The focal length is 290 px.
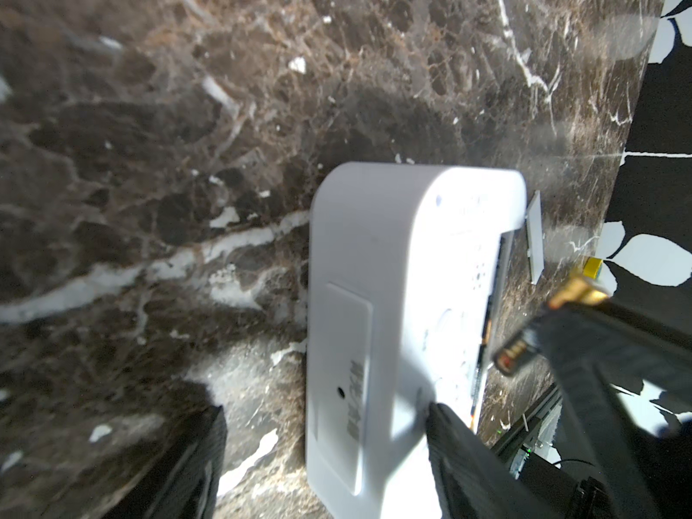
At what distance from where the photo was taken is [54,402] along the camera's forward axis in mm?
66

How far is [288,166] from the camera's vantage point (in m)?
0.096

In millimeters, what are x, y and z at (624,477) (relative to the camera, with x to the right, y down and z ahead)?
(79, 58, 93)

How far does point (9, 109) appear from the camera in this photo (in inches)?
1.99

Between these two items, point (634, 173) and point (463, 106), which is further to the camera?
point (634, 173)

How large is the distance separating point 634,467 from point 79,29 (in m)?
0.173

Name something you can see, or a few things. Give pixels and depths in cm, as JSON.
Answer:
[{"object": "alarm", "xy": [399, 315], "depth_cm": 7.8}, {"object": "copper-topped battery", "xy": [575, 294], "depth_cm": 10.2}, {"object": "thin white cover plate", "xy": [535, 238], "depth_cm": 28.6}]

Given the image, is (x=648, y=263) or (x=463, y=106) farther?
(x=648, y=263)

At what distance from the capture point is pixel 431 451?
0.097 meters

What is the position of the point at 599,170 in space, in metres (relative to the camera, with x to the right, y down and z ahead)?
(0.342, -0.114, 0.424)

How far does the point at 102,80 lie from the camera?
5.9 cm

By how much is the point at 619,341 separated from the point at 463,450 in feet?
0.179

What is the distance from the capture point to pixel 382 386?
0.087 metres

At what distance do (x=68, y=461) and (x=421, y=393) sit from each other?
9.8 cm

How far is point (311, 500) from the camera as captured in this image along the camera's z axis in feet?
0.475

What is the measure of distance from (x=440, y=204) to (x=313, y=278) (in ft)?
0.159

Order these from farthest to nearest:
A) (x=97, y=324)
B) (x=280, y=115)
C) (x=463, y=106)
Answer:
1. (x=463, y=106)
2. (x=280, y=115)
3. (x=97, y=324)

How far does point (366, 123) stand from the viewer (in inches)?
4.56
